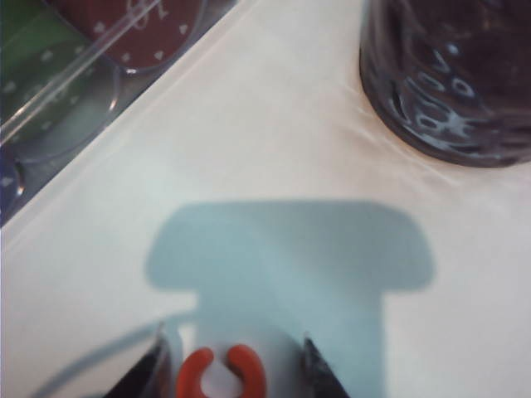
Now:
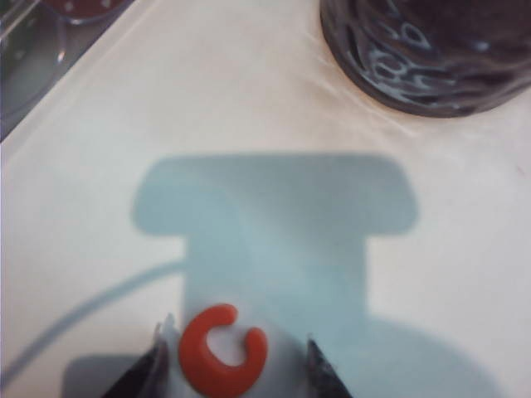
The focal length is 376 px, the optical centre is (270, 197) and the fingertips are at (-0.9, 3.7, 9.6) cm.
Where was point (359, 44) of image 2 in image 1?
[402, 96]
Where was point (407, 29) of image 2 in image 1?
[456, 83]
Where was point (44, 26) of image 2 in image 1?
[100, 75]
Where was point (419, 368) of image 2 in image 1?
out of view
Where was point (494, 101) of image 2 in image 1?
out of view
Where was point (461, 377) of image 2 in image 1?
out of view
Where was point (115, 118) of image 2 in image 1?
[156, 161]
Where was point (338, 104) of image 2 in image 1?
[378, 152]
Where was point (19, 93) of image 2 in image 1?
[68, 137]
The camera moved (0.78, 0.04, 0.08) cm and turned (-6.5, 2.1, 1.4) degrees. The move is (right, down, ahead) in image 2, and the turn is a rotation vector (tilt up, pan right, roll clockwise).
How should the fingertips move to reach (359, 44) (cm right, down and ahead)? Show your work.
In image 1: (402, 96)
Lens distortion: small
Without the rotation = (402, 96) rotated by (6.5, -2.1, -1.4) degrees = (388, 47)
Shift in x = 388 - 359 = 29 px
Pixels from centre = 388 - 270 = 118 px
Depth = (focal length × move right - pixels from centre × move ahead) / shift = (376 × 0.78 - 118 × 0.08) / 29 = (293.28 - 9.44) / 29 = 283.84 / 29 = 9.8 cm
Right of the camera = (x - centre x) × depth / focal length = (359 - 270) × 9.8 / 376 = 2.3 cm
Down from the camera = (y - centre y) × depth / focal length = (44 - 197) × 9.8 / 376 = -4.0 cm
From the fingertips = (right, down, depth) - fingertips = (2.3, -4.0, 9.8) - (-0.9, 3.7, 9.6) = (3.2, -7.7, 0.2) cm
Is that point where the fingertips would close? no
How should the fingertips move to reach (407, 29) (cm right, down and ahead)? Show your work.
In image 1: (456, 83)
Lens distortion: small
Without the rotation = (456, 83) rotated by (6.5, -2.1, -1.4) degrees = (443, 32)
Shift in x = 443 - 407 = 36 px
Pixels from centre = 443 - 270 = 173 px
Depth = (focal length × move right - pixels from centre × move ahead) / shift = (376 × 0.78 - 173 × 0.08) / 36 = (293.28 - 13.84) / 36 = 279.44 / 36 = 7.8 cm
Right of the camera = (x - centre x) × depth / focal length = (407 - 270) × 7.8 / 376 = 2.8 cm
Down from the camera = (y - centre y) × depth / focal length = (29 - 197) × 7.8 / 376 = -3.5 cm
From the fingertips = (right, down, depth) - fingertips = (2.8, -3.5, 7.8) - (-0.9, 3.7, 9.6) = (3.7, -7.2, -1.8) cm
Is that point where the fingertips would close? no
